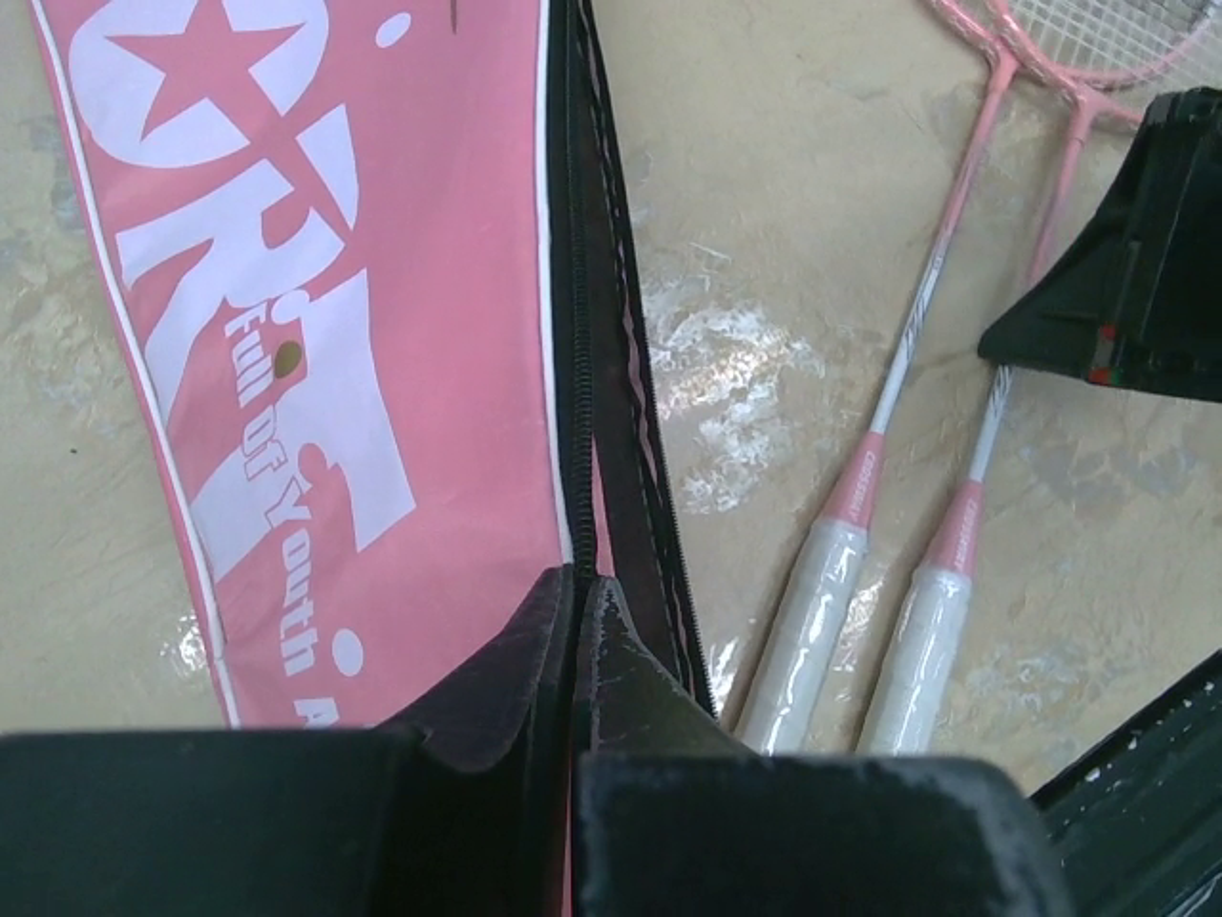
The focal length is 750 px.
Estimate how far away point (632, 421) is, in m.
0.310
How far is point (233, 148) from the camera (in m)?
0.290
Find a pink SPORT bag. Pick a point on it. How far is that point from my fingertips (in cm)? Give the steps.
Where the fingertips would meet: at (582, 588), depth ≈ 14.8 cm
Pink SPORT bag: at (354, 205), depth ≈ 25.3 cm
Forward = object depth - fingertip depth = 25.3 - 14.8 = 10.5 cm
Right of the fingertips ≈ -8.4 cm
Down from the fingertips ≈ -11.3 cm
Straight-line distance = √(forward² + right² + down²) = √(10.5² + (-8.4)² + (-11.3)²) = 17.6 cm
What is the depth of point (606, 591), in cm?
13.0
